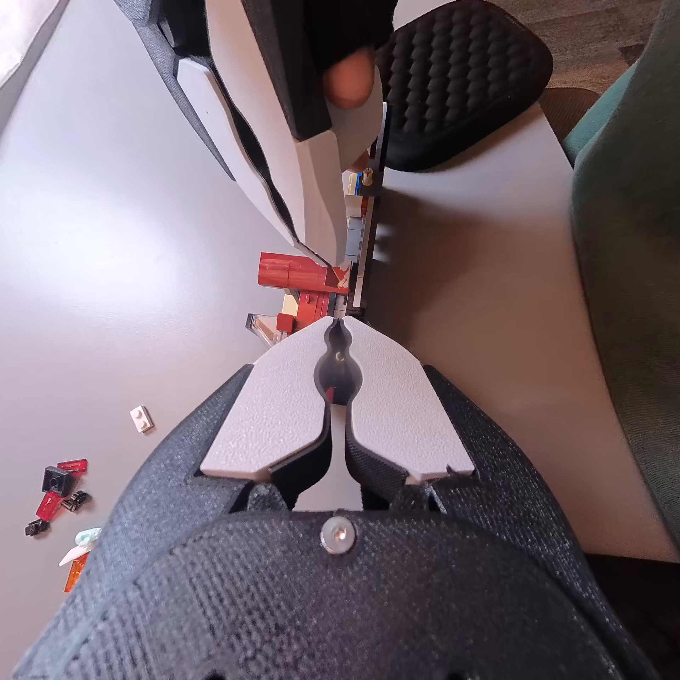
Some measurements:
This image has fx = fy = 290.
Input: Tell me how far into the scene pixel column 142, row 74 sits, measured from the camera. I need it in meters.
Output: 0.273 metres.
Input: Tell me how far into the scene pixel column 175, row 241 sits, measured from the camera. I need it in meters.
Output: 0.228 metres.
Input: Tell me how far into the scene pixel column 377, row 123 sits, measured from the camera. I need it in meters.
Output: 0.118 metres.
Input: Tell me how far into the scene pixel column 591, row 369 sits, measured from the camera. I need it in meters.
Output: 0.194 metres.
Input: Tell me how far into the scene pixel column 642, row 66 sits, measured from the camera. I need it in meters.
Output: 0.161 metres.
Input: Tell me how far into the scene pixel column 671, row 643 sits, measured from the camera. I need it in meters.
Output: 0.141 metres.
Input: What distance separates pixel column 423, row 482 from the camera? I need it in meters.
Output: 0.063 metres.
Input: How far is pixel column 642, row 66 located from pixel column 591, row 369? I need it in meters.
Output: 0.177 metres.
